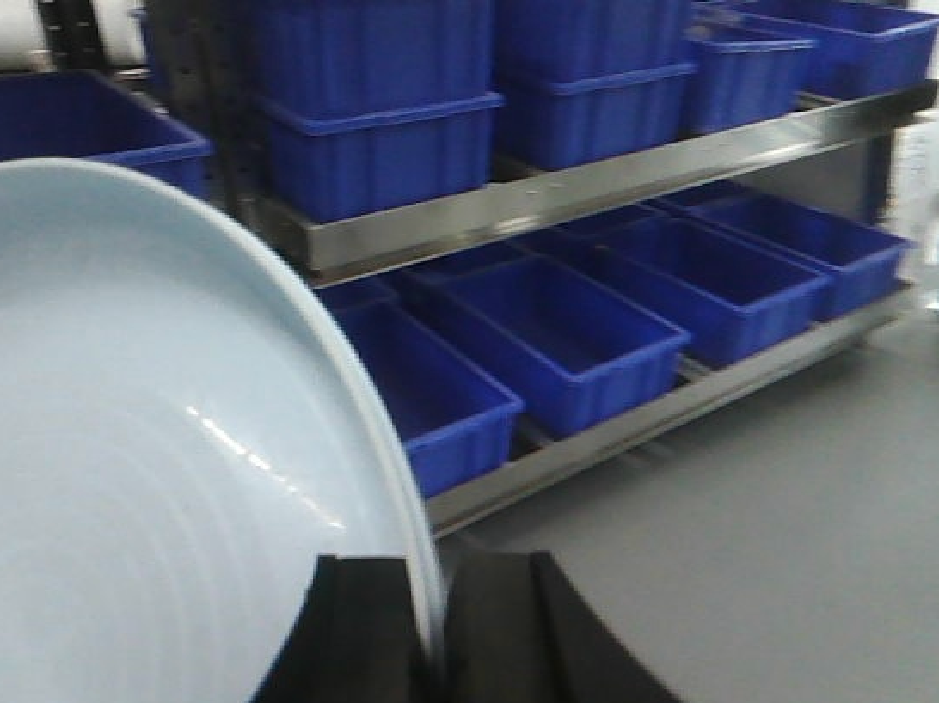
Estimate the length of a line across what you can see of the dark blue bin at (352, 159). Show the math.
Physical size ≈ 36.3 cm
Edges: (271, 162), (489, 154)
Size in pixels = √((489 - 271)² + (162 - 154)²) = 218 px
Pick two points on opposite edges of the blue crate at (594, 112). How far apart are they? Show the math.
Physical size ≈ 15.0 cm
Edges: (592, 79), (597, 158)
Size in pixels = √((597 - 592)² + (158 - 79)²) = 79 px
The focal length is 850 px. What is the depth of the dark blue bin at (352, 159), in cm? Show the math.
Distance = focal length × physical size / size in pixels = 850 × 36.3 / 218 = 141.5 cm
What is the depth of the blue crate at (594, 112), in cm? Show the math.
Distance = focal length × physical size / size in pixels = 850 × 15.0 / 79 = 161.4 cm
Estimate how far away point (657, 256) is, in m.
2.50
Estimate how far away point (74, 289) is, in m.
0.18
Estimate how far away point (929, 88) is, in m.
2.29
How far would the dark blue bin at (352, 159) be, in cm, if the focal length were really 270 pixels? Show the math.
Distance = focal length × physical size / size in pixels = 270 × 36.3 / 218 = 45.0 cm
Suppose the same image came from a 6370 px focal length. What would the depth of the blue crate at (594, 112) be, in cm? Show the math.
Distance = focal length × physical size / size in pixels = 6370 × 15.0 / 79 = 1209.5 cm
